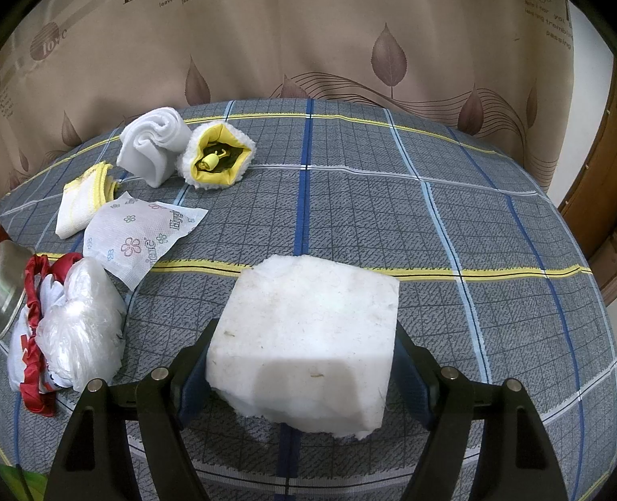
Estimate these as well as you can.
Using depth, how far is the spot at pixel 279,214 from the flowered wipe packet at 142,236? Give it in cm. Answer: Around 9.4 cm.
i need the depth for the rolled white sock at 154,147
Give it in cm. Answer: Its depth is about 14.7 cm.
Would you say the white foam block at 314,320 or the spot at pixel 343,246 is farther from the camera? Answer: Looks like the spot at pixel 343,246.
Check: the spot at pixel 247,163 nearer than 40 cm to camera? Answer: Yep.
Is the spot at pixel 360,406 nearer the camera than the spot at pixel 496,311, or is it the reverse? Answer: The spot at pixel 360,406 is the nearer one.
